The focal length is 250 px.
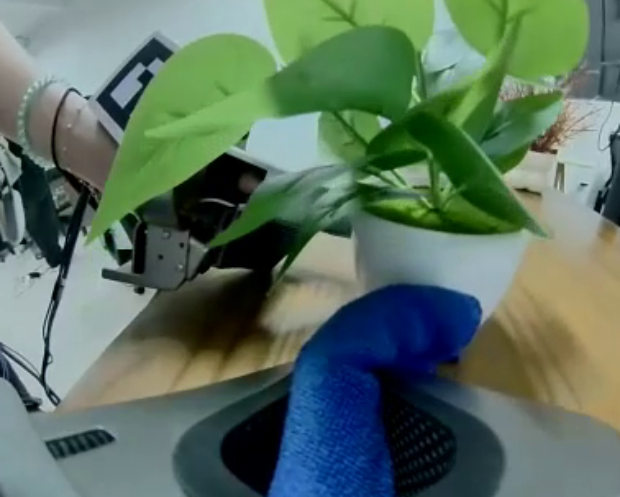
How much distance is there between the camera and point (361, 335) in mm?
87

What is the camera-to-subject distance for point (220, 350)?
0.153 m

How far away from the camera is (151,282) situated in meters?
0.152

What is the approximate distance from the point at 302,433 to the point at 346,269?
0.165 metres

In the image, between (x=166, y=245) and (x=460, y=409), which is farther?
(x=166, y=245)

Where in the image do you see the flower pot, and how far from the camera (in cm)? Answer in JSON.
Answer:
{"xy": [438, 266], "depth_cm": 10.0}

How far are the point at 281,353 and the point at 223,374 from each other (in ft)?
0.119

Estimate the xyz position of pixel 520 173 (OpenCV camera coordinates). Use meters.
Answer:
(0.408, -0.151, 0.367)

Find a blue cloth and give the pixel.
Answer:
[341, 474]

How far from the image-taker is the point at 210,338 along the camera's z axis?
163 mm

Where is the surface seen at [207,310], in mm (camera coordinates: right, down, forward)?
(-81, 48, 189)

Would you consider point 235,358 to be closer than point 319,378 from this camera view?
No

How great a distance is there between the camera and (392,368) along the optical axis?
0.283 feet

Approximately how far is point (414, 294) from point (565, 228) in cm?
33.5

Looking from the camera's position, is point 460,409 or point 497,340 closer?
point 460,409

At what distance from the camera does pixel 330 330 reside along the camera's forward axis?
0.297 feet

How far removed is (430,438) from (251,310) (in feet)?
0.493

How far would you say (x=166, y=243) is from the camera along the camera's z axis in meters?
0.148

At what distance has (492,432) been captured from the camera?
0.149ft
